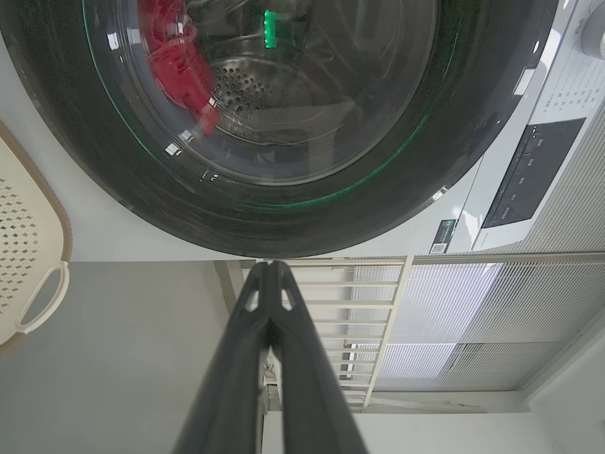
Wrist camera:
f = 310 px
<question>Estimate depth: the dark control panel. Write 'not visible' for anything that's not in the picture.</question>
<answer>43.0 cm</answer>
